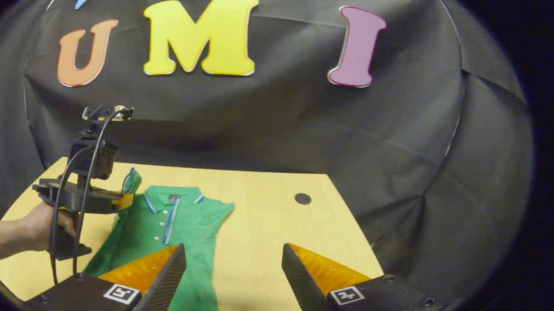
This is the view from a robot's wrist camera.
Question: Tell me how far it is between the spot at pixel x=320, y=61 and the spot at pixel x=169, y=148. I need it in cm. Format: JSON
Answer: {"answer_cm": 58.3}

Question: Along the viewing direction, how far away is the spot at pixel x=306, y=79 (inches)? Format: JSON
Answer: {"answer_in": 20.9}

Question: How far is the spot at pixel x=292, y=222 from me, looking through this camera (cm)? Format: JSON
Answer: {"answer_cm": 49.1}

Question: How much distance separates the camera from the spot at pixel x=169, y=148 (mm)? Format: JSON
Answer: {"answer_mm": 610}

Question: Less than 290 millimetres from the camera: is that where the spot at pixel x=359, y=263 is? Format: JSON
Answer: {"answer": false}

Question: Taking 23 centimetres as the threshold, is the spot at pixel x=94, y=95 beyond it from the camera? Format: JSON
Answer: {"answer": true}

